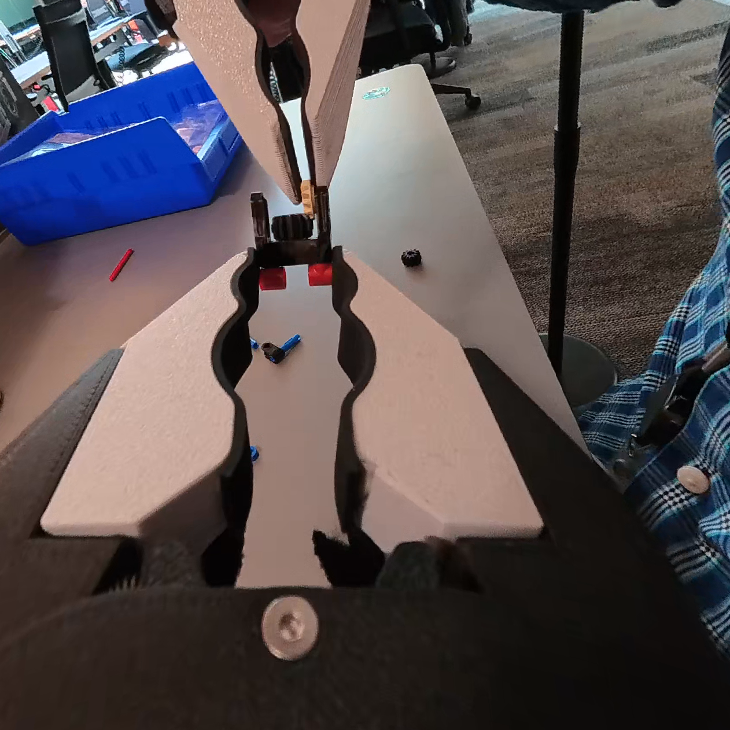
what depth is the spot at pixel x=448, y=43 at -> About 185.1cm.
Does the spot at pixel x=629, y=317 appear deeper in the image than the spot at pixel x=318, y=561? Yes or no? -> Yes.
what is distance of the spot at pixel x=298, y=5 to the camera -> About 12.0cm.
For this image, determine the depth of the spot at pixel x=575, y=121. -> About 68.1cm.
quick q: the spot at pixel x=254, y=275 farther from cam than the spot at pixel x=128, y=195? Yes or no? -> No.
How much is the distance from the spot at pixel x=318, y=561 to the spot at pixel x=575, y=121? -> About 71.7cm.
